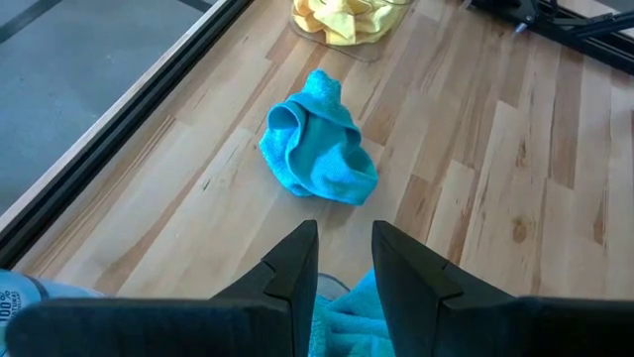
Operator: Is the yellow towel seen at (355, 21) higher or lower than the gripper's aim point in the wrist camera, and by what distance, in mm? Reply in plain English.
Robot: Relative to where the jaws point in the wrist view, the yellow towel is 112 mm up.
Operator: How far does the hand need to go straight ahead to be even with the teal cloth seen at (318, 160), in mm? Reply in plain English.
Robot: Along the tool axis, the teal cloth seen at (318, 160) sits beyond the tool tip by 228 mm.
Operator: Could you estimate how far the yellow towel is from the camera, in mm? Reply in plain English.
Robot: From the lens, the yellow towel is about 439 mm away.
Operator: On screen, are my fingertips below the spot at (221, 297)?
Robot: No.
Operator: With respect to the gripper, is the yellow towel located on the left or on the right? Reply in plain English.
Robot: Measured against the claw, the yellow towel lies right.
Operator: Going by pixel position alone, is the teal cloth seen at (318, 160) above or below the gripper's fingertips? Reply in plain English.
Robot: The teal cloth seen at (318, 160) appears above the gripper's fingertips in the camera image.
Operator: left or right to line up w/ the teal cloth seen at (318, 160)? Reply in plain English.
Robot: The teal cloth seen at (318, 160) is positioned to the gripper's left.
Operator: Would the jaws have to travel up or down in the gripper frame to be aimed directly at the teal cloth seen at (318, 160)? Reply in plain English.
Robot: To aim directly at the teal cloth seen at (318, 160), the end effector must shift, in its own frame, down.
